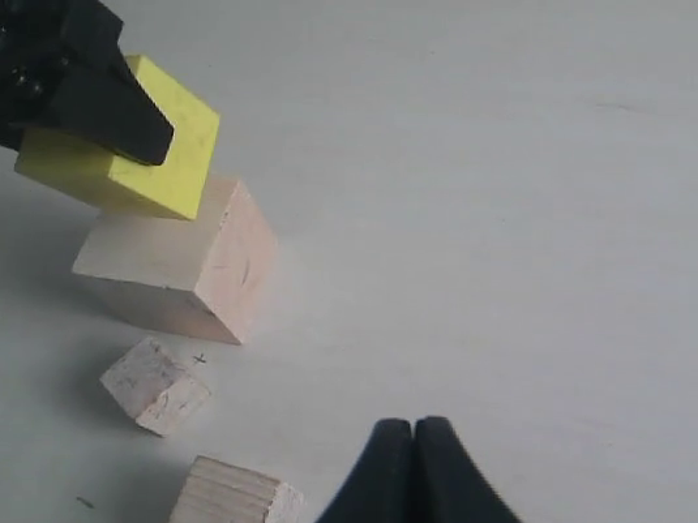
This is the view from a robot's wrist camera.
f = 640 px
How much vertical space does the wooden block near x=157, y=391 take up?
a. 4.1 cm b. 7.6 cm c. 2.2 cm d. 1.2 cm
a. 4.1 cm
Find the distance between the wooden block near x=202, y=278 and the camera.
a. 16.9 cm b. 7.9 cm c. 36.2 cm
c. 36.2 cm
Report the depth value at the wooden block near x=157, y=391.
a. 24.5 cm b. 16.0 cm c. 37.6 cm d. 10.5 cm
c. 37.6 cm
